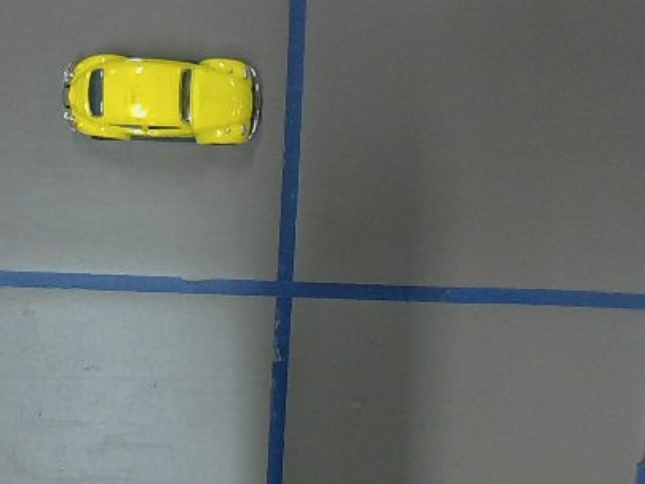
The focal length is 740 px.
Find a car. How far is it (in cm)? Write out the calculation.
Position in the image: (118, 98)
Opposite edges: (62, 96), (258, 101)
Apparent size = sqrt((258 - 62)**2 + (101 - 96)**2) = 196 px
Actual size ~ 11.4 cm
Depth = focal length * actual size / apparent size = 740 * 11.4 / 196 = 43.0 cm
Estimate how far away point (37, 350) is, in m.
0.469
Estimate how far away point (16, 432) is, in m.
0.477
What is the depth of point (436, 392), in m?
0.475
